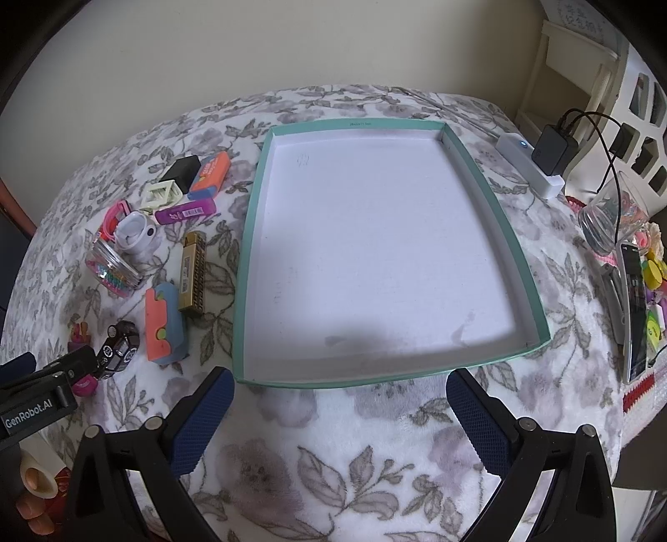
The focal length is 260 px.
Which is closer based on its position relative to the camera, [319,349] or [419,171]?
[319,349]

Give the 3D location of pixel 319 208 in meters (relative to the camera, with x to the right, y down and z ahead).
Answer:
(-0.017, -0.083, 0.239)

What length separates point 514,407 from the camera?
0.508ft

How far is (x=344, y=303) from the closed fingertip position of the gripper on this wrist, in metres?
0.074

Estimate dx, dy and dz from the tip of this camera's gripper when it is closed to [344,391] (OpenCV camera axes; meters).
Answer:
(0.004, 0.032, 0.043)

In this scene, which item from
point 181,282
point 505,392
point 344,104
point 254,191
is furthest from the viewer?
point 344,104

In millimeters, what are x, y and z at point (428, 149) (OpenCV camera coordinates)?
(116, -185, 278)

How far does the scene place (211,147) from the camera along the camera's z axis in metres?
0.311

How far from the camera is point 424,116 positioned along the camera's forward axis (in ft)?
1.044

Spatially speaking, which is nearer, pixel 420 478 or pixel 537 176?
pixel 420 478

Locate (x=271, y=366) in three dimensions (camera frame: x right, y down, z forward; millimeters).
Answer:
(-49, 53, 180)

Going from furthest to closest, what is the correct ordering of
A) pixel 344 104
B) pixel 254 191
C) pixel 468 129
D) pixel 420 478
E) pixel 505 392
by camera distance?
1. pixel 344 104
2. pixel 468 129
3. pixel 254 191
4. pixel 505 392
5. pixel 420 478

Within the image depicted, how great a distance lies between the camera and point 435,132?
0.913 feet

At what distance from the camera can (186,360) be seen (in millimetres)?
185

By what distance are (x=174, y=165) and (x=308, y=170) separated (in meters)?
0.192

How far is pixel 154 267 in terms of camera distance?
8.88 inches

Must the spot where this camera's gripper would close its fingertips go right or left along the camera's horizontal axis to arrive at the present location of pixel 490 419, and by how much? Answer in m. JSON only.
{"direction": "right", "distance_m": 0.050}

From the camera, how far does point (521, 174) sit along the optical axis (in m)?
0.267

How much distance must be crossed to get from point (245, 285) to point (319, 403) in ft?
0.330

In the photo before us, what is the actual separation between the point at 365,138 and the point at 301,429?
0.328m

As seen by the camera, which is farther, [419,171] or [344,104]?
[344,104]

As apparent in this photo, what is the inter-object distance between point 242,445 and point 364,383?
4.01 inches

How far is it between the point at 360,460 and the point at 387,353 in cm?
8.0

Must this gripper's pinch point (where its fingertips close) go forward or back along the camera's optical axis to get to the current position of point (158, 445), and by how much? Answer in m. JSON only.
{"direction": "back", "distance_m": 0.078}

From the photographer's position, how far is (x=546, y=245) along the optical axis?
0.216 metres

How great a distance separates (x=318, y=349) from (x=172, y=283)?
16.1cm

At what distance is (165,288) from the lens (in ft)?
0.635
